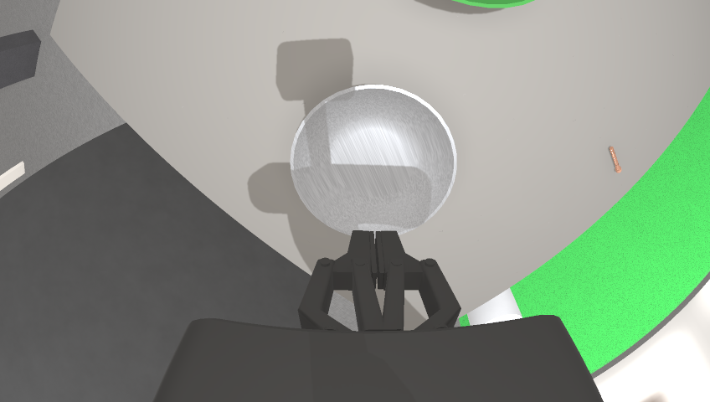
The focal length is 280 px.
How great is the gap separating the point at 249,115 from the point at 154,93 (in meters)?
0.127

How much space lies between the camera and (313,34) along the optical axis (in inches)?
8.24

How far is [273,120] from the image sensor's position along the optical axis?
251 mm

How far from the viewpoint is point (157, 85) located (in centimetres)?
23.2

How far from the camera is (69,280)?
0.990 feet

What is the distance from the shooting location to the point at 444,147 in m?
0.233

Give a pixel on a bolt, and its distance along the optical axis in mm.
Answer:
(615, 160), 232 mm

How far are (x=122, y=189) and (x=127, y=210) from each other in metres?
0.063

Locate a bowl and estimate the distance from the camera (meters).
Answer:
(373, 160), 0.262 meters

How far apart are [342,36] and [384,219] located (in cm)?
18.1

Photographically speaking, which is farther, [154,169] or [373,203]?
[154,169]

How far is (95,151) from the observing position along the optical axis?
0.484m

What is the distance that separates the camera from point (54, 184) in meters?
0.348

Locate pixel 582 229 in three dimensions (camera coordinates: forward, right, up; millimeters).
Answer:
(293, 317, -40)

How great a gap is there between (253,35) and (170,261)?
53.4cm

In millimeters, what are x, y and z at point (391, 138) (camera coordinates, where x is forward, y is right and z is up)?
(250, 34, 58)

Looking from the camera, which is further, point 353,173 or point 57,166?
point 57,166

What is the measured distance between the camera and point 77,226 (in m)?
0.367

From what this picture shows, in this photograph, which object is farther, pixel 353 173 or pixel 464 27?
pixel 353 173
